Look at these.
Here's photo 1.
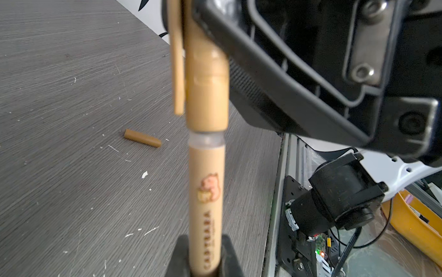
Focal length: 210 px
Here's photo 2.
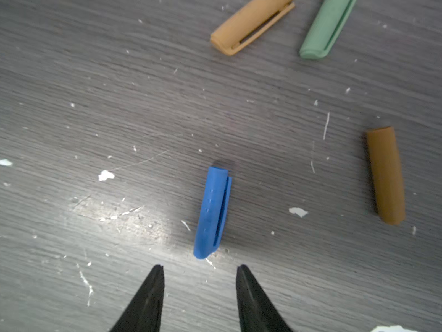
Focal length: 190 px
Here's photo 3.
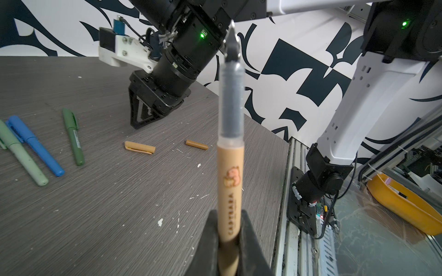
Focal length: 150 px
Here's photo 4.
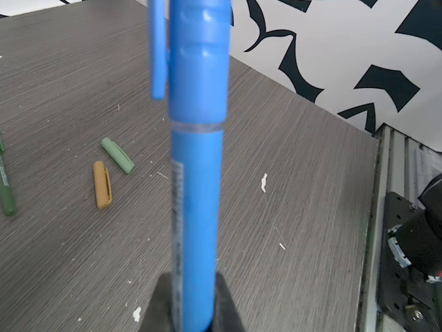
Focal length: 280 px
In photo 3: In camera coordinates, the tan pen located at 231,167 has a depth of 6 centimetres.
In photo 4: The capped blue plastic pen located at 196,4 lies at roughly 5 centimetres from the camera.
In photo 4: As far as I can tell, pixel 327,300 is 34 centimetres from the camera.
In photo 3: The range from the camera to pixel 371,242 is 41 centimetres.
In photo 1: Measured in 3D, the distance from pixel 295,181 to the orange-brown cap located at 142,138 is 35 centimetres.
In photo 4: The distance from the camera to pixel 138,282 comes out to 28 centimetres.
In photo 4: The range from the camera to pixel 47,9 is 52 centimetres.
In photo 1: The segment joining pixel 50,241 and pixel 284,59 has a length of 25 centimetres.
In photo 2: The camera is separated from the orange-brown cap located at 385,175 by 13 centimetres.
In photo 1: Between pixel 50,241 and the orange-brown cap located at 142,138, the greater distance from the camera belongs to the orange-brown cap located at 142,138.
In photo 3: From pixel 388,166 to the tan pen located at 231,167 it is 79 centimetres.
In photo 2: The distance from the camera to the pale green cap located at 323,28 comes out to 12 centimetres.
